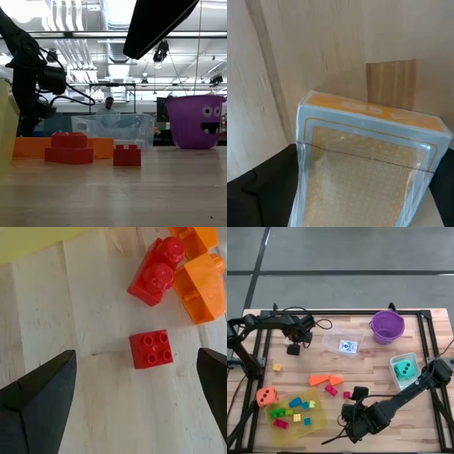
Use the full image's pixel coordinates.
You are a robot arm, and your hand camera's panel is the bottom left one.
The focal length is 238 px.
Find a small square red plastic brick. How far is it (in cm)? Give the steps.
Location: (151, 350)
Edges: (131, 352), (170, 346)
Size in the image = √((170 − 131)² + (352 − 346)²) = 39 px
True size ≈ 3.6 cm
Distance from the camera = focal length × true size ÷ size in the image = 238 × 3.6 ÷ 39 = 22.0 cm
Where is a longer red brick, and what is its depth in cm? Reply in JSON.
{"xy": [155, 281], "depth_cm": 21.2}
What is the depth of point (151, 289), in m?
0.218
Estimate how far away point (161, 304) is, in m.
0.248
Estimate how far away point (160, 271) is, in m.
0.210
